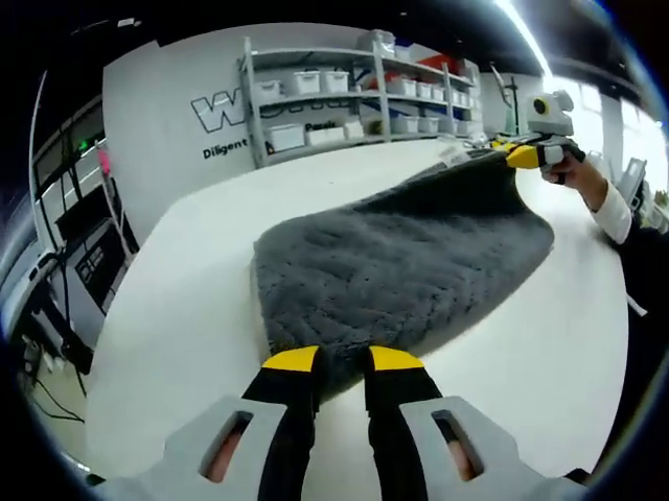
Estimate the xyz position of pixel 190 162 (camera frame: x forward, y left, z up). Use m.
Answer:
(1.928, 1.642, 0.976)

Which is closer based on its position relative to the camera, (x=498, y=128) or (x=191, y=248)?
(x=191, y=248)

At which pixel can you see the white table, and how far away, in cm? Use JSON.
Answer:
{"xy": [178, 303], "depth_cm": 19.5}

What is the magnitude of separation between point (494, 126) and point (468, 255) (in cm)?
585.1

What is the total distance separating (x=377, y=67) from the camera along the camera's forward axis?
1.911 meters

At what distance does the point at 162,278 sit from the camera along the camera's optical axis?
0.799ft

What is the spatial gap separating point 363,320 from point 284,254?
0.114 metres

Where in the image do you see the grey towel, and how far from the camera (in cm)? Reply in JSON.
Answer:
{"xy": [404, 266], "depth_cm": 17.6}

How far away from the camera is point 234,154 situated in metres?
2.191

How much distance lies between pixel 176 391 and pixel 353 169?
0.624 metres

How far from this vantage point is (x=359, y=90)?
2.218 metres

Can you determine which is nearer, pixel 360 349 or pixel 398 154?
pixel 360 349

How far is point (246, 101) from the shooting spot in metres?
1.978

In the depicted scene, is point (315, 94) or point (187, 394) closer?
point (187, 394)

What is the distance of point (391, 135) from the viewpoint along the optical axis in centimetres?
260.4

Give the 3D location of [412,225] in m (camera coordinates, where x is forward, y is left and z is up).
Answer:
(0.224, -0.078, 0.025)

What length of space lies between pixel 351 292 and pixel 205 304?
0.492ft

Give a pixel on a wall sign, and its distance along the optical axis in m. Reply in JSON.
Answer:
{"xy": [234, 123], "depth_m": 2.033}

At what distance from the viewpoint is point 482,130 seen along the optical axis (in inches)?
139.25

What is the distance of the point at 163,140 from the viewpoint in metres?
1.615
